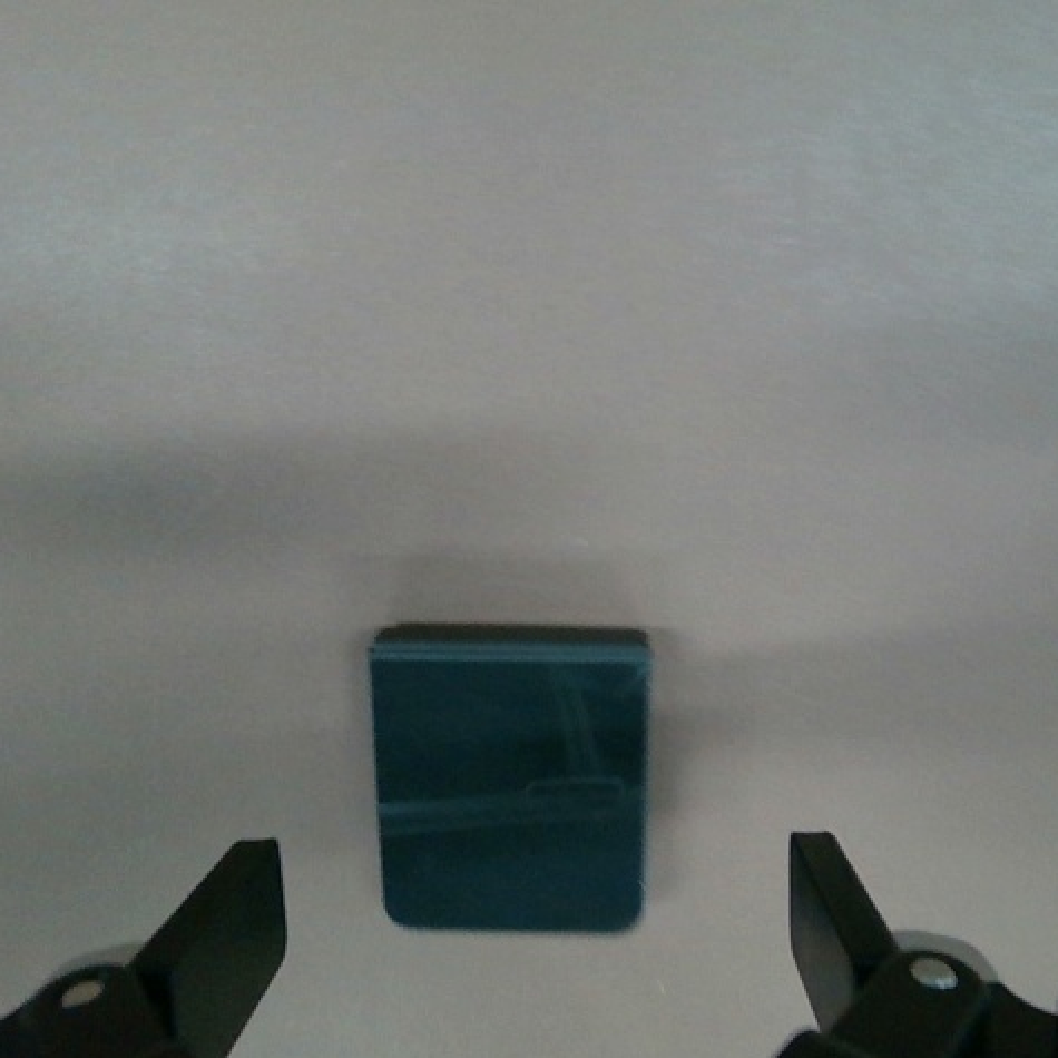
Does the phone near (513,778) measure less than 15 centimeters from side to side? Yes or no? yes
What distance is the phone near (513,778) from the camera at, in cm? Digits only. 21.7
